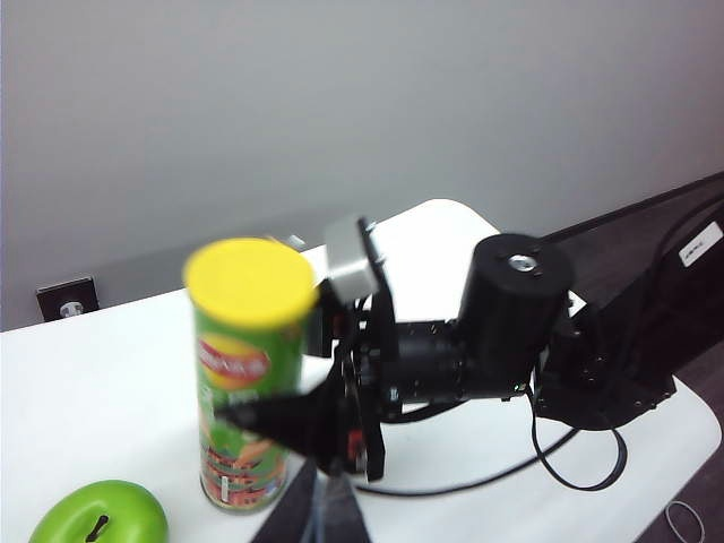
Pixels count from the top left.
How wide is the yellow lid, for grasping purposes, in inches? 2.8
What is the distance between the apple at pixel <106, 511> and the wall socket at pixel <69, 299>, measured point to point, in inches? 26.3
Estimate the camera's range to the wall socket. Measure in inches. 34.5
